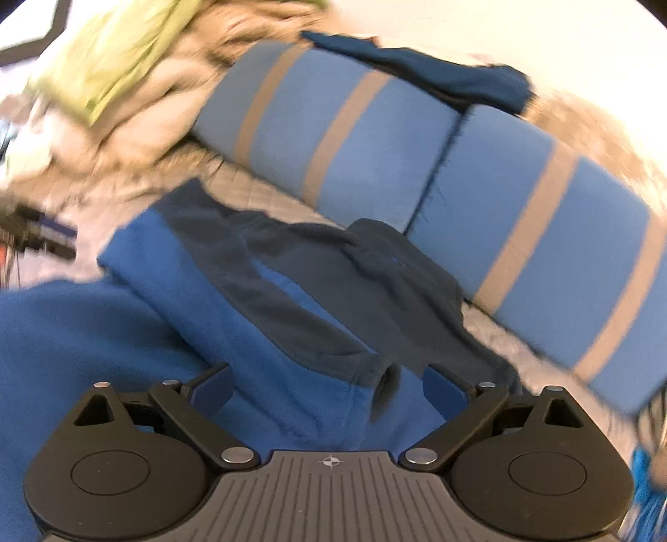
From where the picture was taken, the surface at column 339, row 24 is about 74.1 cm away.
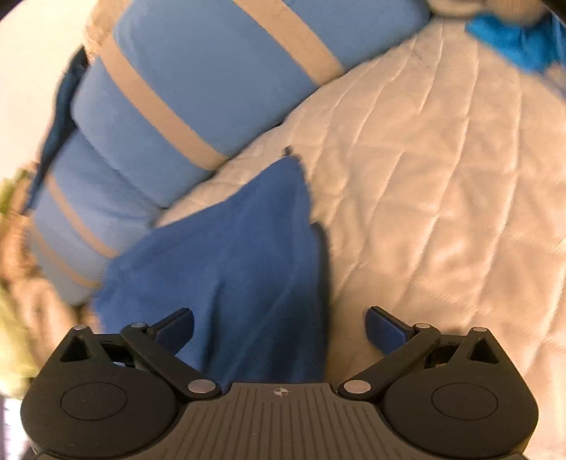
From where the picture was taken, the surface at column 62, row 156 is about 44.0 cm away.
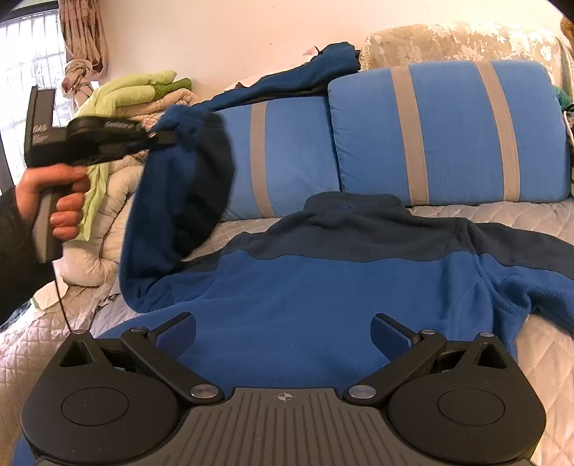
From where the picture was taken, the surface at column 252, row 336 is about 31.4 cm away.
